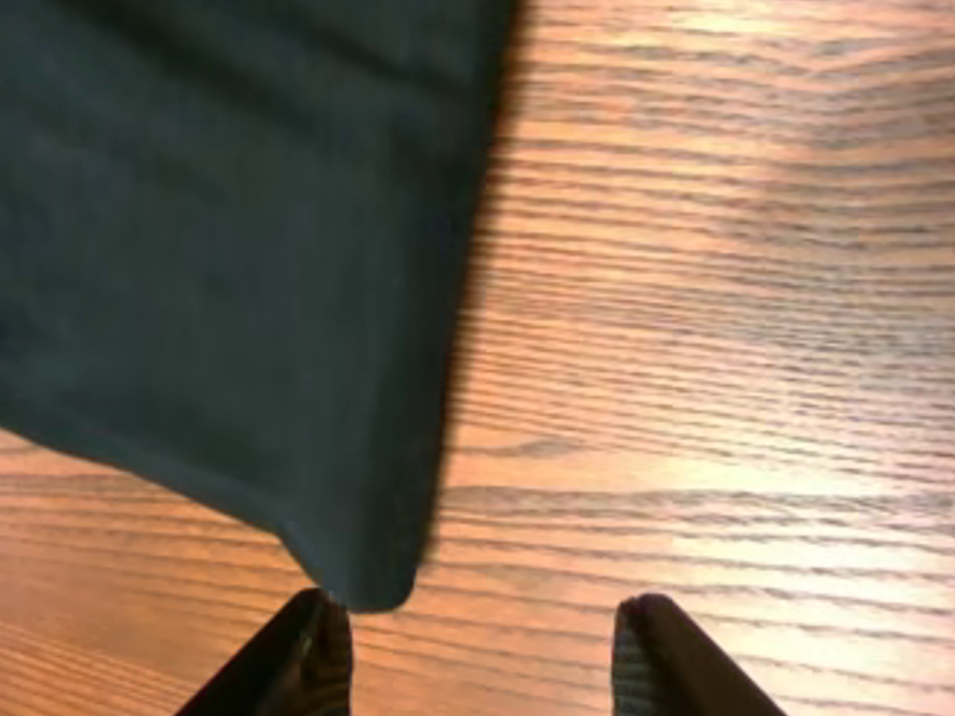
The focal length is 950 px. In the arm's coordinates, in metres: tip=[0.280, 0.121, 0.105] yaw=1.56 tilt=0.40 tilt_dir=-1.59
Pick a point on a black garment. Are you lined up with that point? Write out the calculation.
Black garment: pixel (30, 42)
Going straight down, the gripper lands at: (703, 253)
Offset right in the picture ≈ -0.172 m
Offset up in the picture ≈ 0.031 m
Picture right, in the arm's axes = (cos(yaw), sin(yaw)) = (cos(1.56), sin(1.56)) = (0.011, 1.000)
Picture up, in the arm's axes = (-sin(yaw), cos(yaw)) = (-1.000, 0.011)
Move = offset right × picture right + offset up × picture up = -0.172 × (0.011, 1.000) + 0.031 × (-1.000, 0.011) = (-0.033, -0.172) m
New position = tip + move = (0.280, 0.121) + (-0.033, -0.172) = (0.247, -0.051) m
Length of the move = √((-0.033)² + (-0.172)²) = 0.175 m
Lined up (within 0.02 m)? 0.175 ≥ 0.02, so no
